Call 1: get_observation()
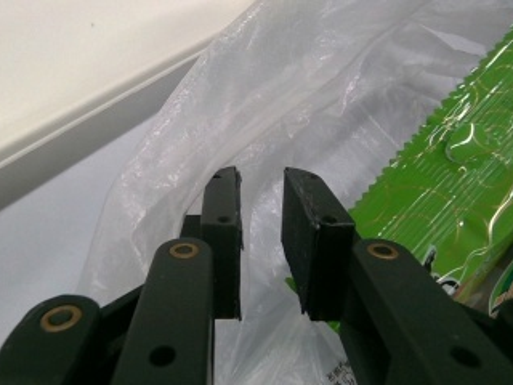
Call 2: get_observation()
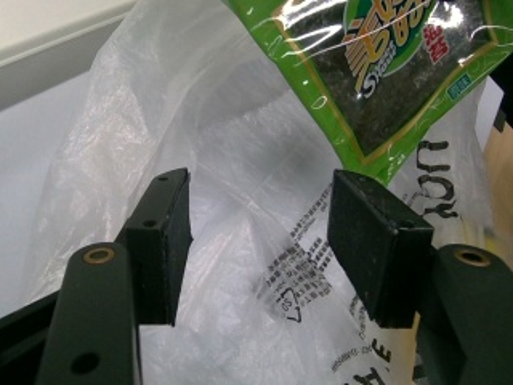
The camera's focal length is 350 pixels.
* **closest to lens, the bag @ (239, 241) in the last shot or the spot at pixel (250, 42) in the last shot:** the bag @ (239, 241) in the last shot
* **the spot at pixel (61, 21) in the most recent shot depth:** 0.172m
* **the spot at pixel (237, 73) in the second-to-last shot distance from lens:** 0.187m
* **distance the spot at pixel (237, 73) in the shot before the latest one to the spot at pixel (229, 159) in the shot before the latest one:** 0.052m
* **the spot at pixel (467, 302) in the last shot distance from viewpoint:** 0.064m
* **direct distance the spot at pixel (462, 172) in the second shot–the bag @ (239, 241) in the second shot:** 0.174m
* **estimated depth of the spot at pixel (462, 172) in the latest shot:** 0.253m
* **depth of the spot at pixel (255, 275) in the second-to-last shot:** 0.154m
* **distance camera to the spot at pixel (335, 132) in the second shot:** 0.152m
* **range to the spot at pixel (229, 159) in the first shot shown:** 0.168m
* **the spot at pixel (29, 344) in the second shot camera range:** 0.061m
